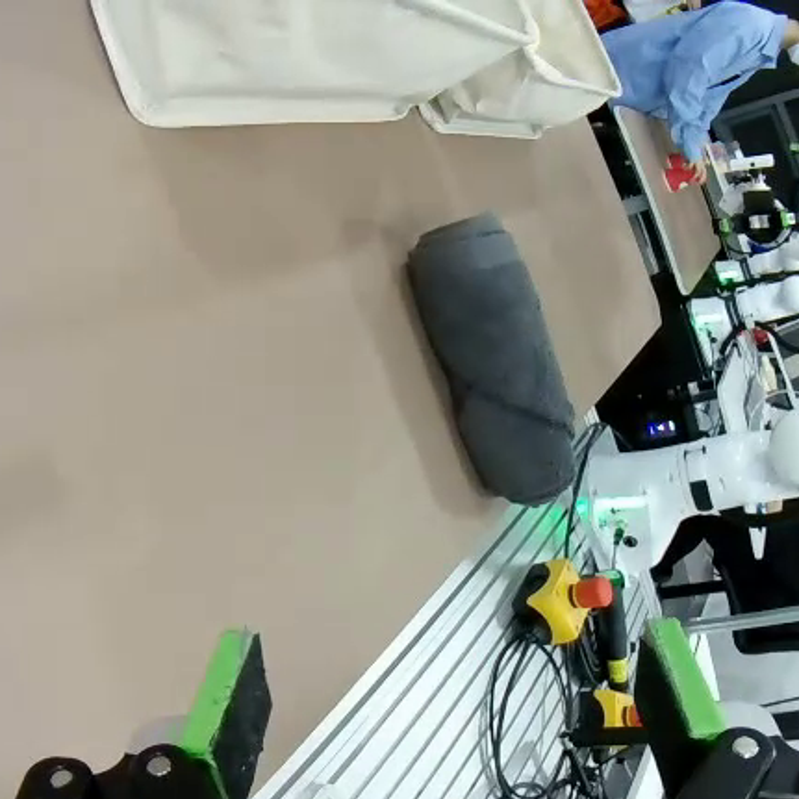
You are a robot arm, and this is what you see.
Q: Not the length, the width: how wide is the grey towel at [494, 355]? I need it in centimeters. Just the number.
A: 7.9
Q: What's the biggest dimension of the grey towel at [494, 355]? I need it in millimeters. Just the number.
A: 202
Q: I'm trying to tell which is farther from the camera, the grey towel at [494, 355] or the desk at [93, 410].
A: grey towel
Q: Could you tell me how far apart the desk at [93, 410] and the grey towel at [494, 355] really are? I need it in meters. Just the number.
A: 0.264
